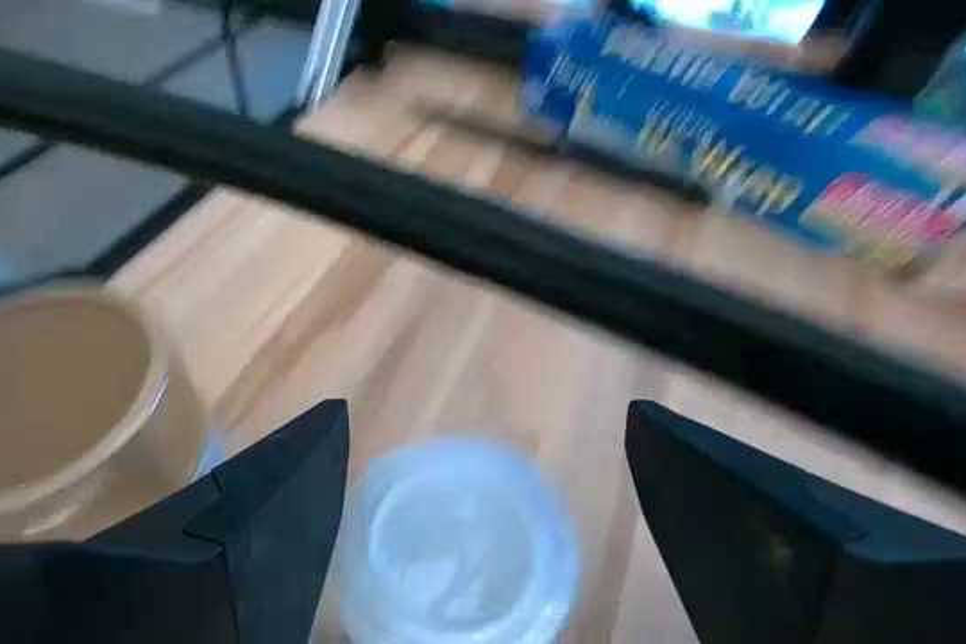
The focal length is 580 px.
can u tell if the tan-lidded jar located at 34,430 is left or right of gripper Left, that's it.
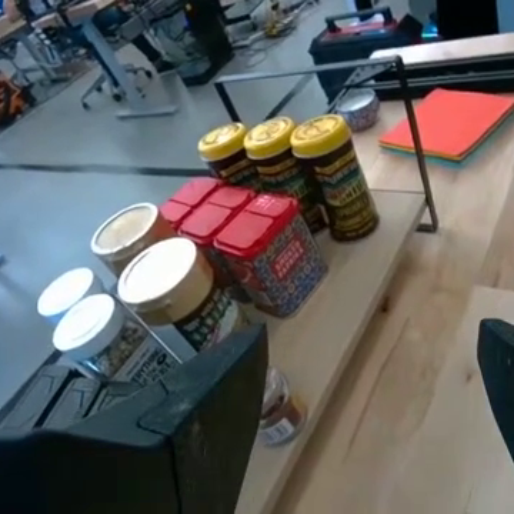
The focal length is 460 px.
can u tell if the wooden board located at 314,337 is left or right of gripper Left, that's it.
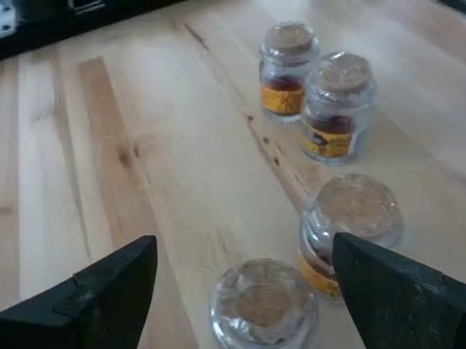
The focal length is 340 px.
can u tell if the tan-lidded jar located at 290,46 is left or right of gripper Right, that's it.
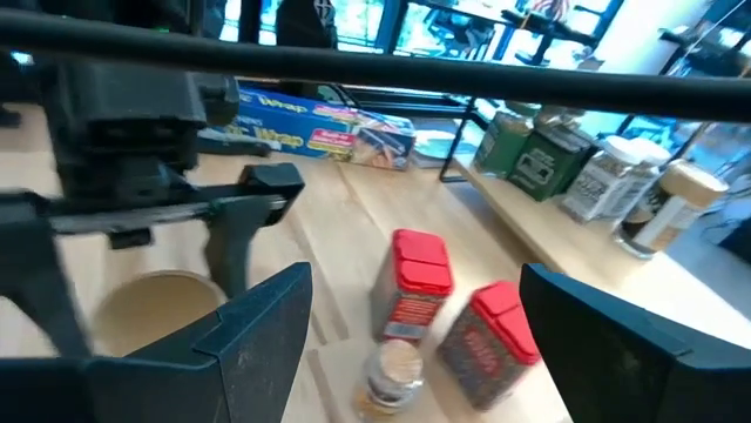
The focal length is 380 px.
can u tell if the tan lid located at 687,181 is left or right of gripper Right, that's it.
